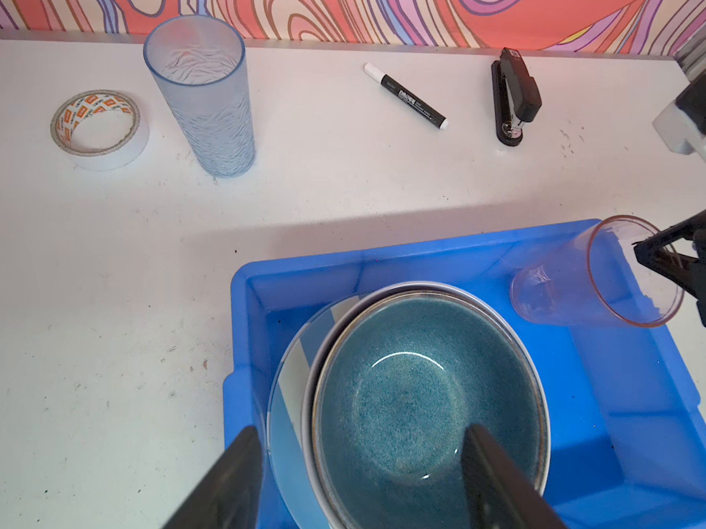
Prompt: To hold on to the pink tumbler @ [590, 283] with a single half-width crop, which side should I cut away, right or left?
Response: left

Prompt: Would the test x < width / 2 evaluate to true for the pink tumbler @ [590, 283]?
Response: no

